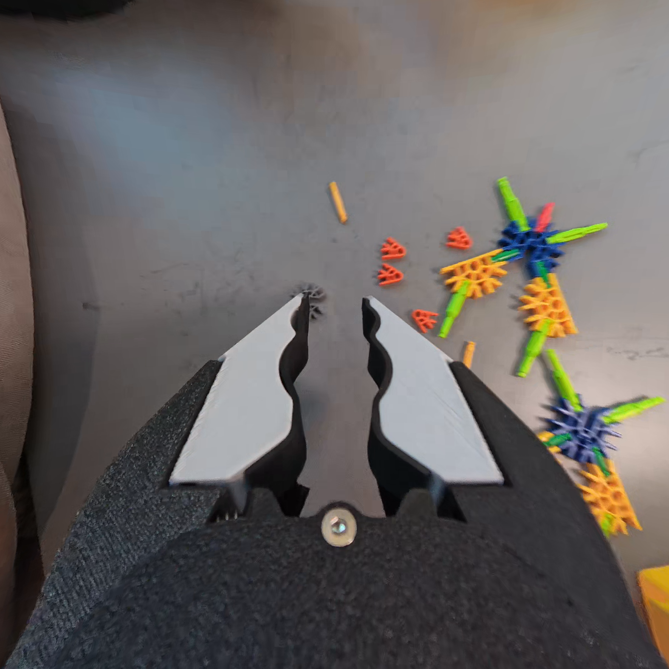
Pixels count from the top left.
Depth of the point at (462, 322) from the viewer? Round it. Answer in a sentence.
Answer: The camera is separated from the point at (462, 322) by 18 centimetres.
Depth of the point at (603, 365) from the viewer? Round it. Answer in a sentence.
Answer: The camera is separated from the point at (603, 365) by 18 centimetres.
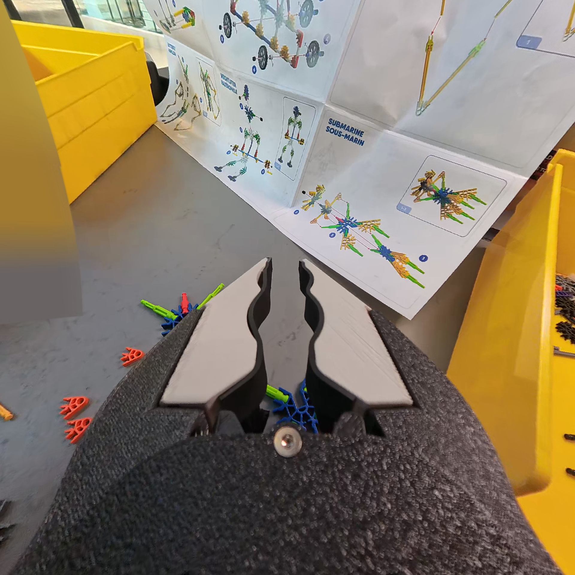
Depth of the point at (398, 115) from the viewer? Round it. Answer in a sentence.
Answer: The camera is separated from the point at (398, 115) by 22 centimetres.
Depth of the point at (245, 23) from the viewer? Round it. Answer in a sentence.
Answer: The camera is separated from the point at (245, 23) by 25 centimetres.
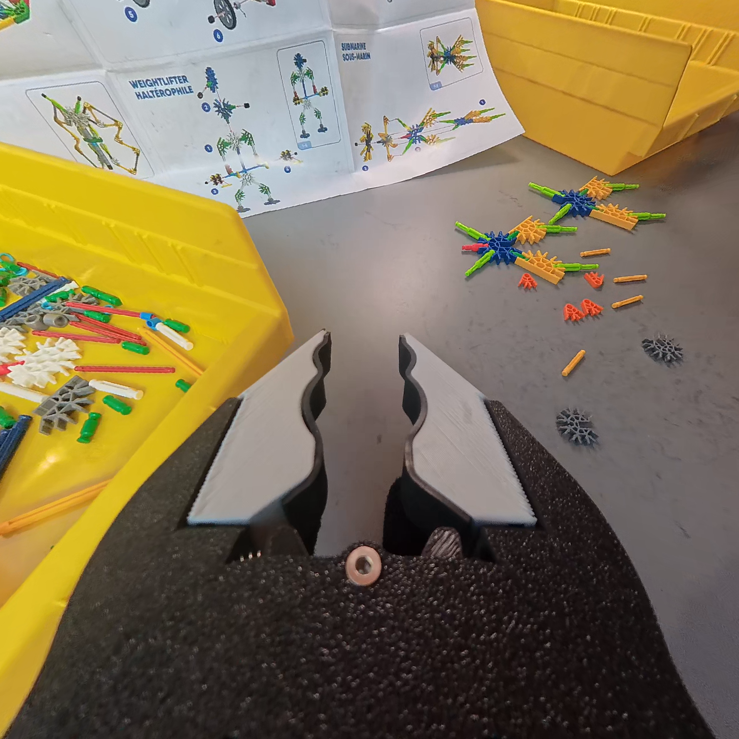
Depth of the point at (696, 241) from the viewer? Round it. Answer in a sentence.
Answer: The camera is separated from the point at (696, 241) by 27 centimetres.
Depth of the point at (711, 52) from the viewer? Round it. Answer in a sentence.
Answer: The camera is separated from the point at (711, 52) by 36 centimetres.
